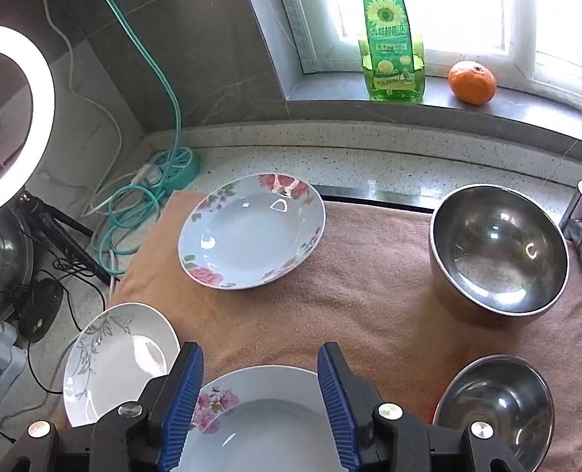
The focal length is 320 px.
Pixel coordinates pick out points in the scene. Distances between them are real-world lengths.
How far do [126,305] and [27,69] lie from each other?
0.338 m

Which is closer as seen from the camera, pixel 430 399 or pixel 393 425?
pixel 393 425

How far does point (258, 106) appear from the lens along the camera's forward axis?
520 mm

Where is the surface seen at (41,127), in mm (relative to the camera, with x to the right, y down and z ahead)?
(-327, -158, 311)

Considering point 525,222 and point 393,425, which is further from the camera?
point 525,222

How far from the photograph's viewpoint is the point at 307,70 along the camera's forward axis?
0.543 metres

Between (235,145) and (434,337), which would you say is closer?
(434,337)

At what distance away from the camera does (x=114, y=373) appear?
313 millimetres

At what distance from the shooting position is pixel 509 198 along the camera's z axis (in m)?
0.267

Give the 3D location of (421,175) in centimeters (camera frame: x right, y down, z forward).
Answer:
(19.7, -9.3, 44.6)

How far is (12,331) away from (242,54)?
632mm

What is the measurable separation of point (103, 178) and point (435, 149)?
24.38 inches

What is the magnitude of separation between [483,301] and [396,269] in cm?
10.0

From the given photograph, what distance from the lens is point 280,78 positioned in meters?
0.471

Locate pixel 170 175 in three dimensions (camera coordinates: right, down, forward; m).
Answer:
(-0.215, -0.113, 0.542)

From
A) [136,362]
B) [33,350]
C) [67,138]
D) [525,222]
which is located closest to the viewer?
[525,222]

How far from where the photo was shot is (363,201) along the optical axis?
17.18 inches

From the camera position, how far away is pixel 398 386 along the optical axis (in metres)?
0.248

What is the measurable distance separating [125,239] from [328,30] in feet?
1.713

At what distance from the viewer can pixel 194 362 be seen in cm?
10.1

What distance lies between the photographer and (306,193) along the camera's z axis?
38.5cm

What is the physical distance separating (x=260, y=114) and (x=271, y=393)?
454mm

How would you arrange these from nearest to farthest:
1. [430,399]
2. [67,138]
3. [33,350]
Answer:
[430,399] → [33,350] → [67,138]
